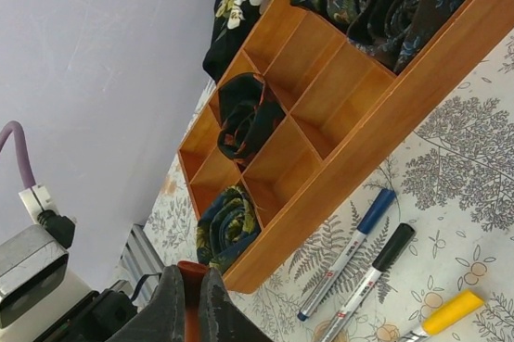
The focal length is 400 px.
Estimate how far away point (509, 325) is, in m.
0.245
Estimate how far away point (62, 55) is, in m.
0.638
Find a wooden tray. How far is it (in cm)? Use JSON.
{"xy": [296, 198], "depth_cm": 36.0}
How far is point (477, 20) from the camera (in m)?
0.274
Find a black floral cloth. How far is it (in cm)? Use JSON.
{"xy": [238, 106], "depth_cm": 46.1}
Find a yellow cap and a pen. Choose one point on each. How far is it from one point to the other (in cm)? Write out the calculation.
Yellow cap: at (465, 301), depth ≈ 25.9 cm
Pen: at (386, 195), depth ≈ 33.1 cm
Offset in the image plane ≈ 7.7 cm
Depth offset = 33.1 - 25.9 = 7.2 cm
Straight-line distance = √(offset in the image plane² + depth offset²) = √(7.7² + 7.2²) = 10.5 cm
